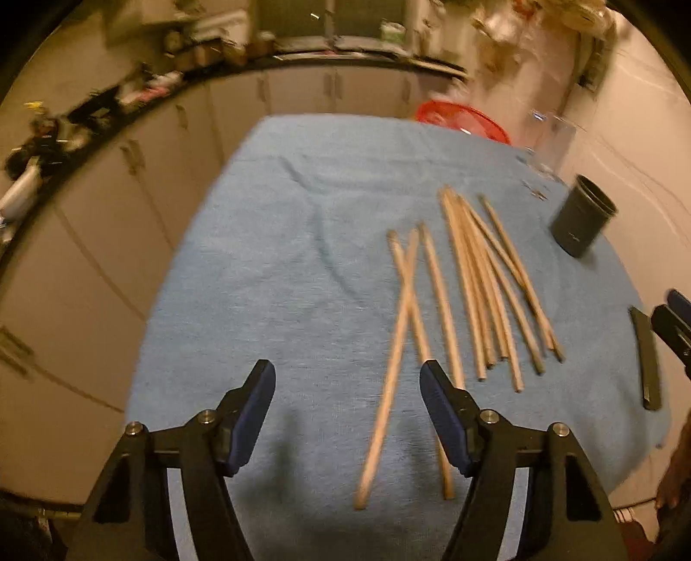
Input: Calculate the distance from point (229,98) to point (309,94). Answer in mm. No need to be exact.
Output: Around 464 mm, point to point.
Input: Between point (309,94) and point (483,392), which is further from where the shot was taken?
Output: Point (309,94) lies farther out.
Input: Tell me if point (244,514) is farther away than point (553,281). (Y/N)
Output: N
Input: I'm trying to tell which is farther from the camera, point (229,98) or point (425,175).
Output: Point (229,98) is the farther one.
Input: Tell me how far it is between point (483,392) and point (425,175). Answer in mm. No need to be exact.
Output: Best guess: 279 mm.
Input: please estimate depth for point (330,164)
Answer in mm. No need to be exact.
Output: Roughly 319 mm from the viewpoint.
